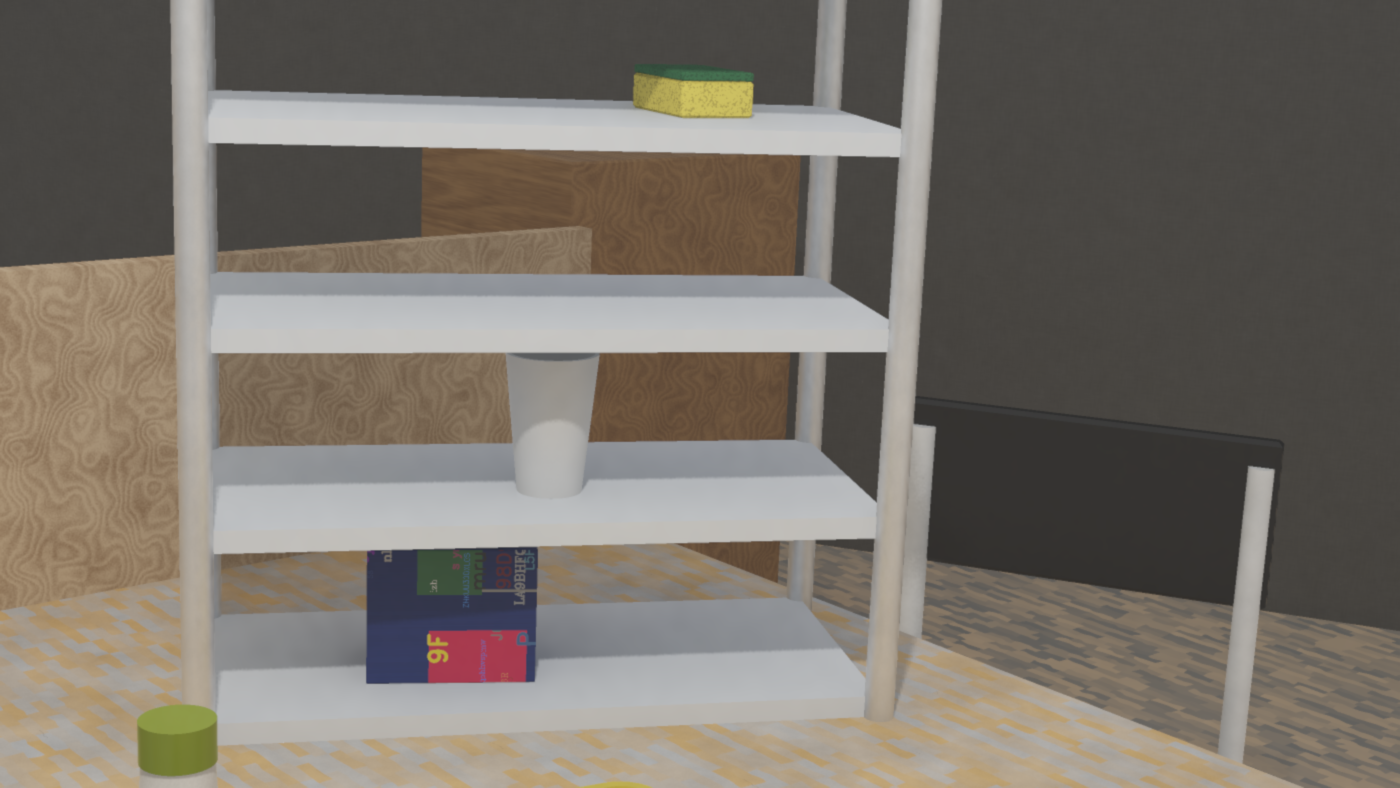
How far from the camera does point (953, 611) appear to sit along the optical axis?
4.18 m

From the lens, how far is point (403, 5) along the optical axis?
4729 millimetres

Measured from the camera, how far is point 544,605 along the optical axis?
1.56 metres

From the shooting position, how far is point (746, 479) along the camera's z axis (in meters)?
1.45

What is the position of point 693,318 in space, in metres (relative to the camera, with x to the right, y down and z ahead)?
(-0.004, -0.052, 1.349)

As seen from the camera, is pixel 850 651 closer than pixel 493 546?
No

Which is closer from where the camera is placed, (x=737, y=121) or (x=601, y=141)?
(x=601, y=141)

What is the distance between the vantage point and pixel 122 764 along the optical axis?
1.27 metres

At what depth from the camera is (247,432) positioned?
5.427ft

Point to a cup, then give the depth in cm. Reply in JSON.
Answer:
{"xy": [551, 419], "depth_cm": 136.1}

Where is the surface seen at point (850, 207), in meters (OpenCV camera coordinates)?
(0.339, -0.420, 4.428)

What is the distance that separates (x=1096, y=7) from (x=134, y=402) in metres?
2.99

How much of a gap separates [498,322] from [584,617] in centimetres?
32.5

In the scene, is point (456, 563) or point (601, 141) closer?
point (601, 141)

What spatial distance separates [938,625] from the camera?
4087 millimetres

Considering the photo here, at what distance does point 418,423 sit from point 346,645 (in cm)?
35.0

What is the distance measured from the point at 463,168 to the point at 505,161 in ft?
0.43

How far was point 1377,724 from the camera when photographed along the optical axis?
3648 mm
